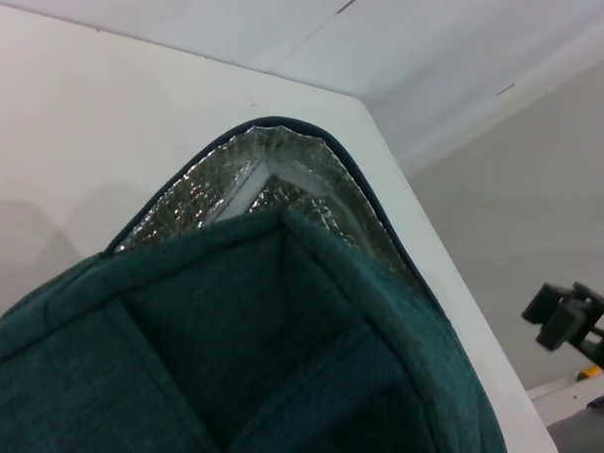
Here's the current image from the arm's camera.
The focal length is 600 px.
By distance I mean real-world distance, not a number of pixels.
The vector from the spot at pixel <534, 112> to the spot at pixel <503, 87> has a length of 37 centimetres.
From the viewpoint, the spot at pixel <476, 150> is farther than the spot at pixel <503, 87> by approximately 39 centimetres.
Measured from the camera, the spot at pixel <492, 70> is 105 centimetres away.
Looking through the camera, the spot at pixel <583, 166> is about 151 centimetres away.
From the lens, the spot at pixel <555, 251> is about 158 centimetres away.
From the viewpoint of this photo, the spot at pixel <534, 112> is 152 centimetres away.
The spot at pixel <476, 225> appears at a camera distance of 163 centimetres.
